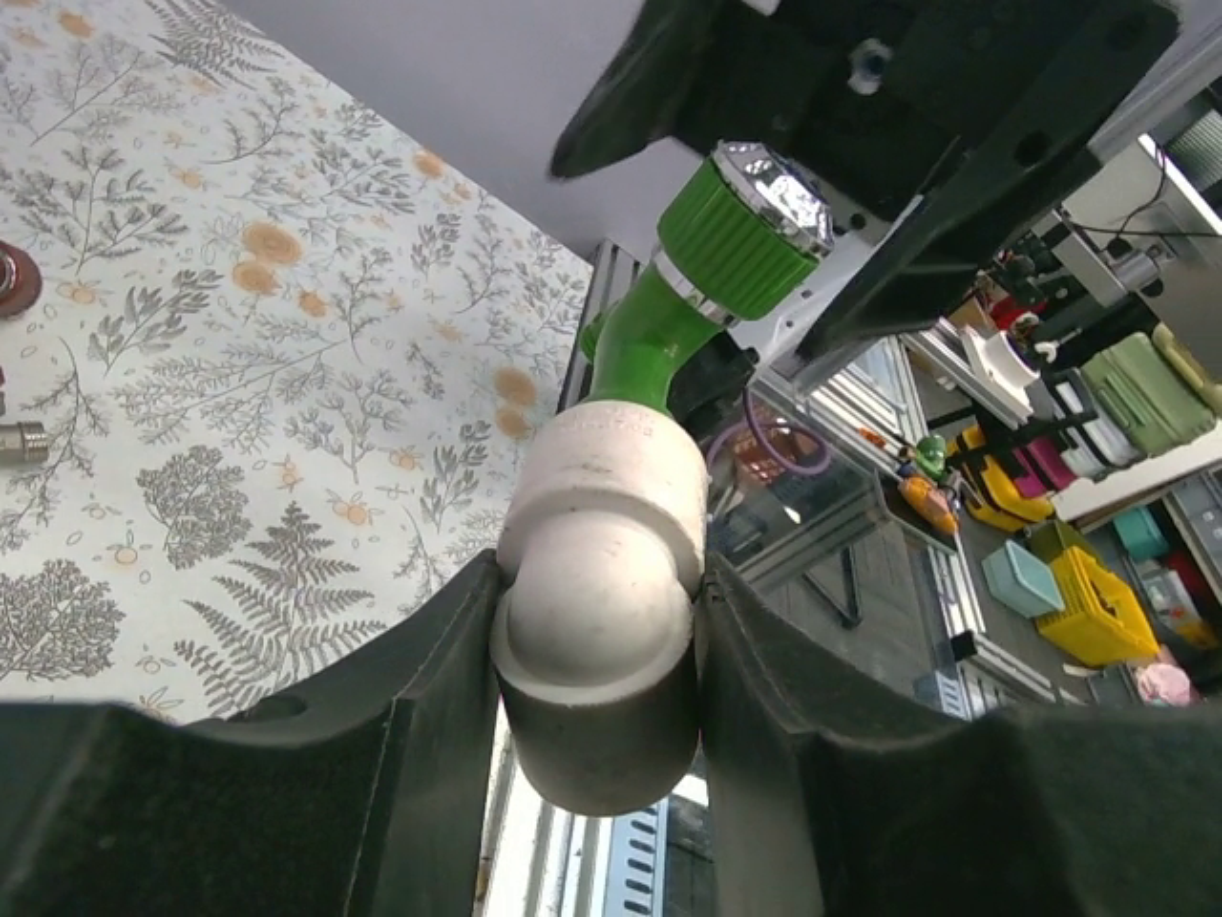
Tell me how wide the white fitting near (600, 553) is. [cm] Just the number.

3.0

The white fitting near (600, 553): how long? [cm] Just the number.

7.1

